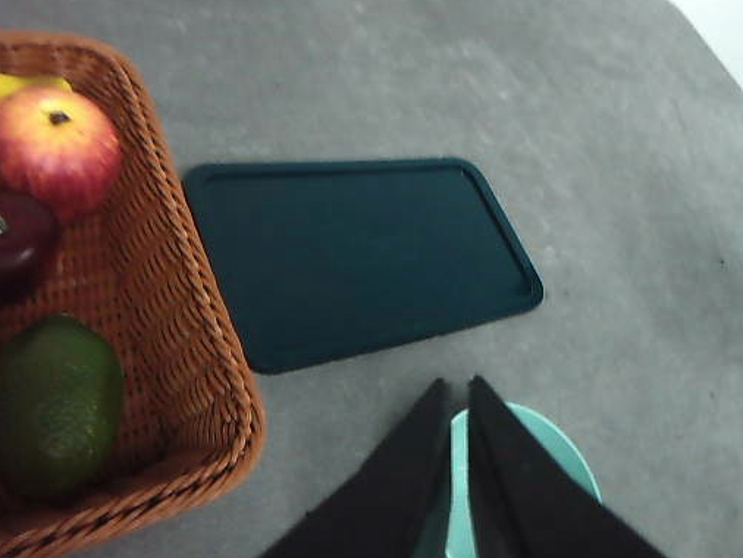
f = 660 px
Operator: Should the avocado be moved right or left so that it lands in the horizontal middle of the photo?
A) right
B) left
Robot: A
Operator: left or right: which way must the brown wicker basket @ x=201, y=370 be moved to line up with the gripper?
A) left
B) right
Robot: B
